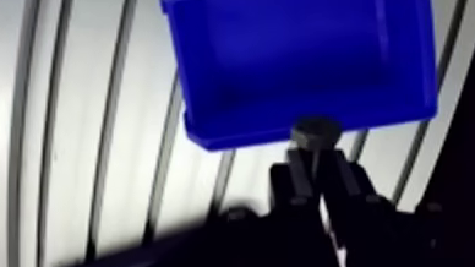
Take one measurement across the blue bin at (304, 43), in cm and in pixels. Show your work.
Real size ≈ 17.0 cm
Opposite edges: (178, 72), (433, 36)
Size in the image = √((433 - 178)² + (72 - 36)²) = 258 px
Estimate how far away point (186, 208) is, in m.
0.390
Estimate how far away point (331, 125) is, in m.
0.171
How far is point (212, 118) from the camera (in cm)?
33.1
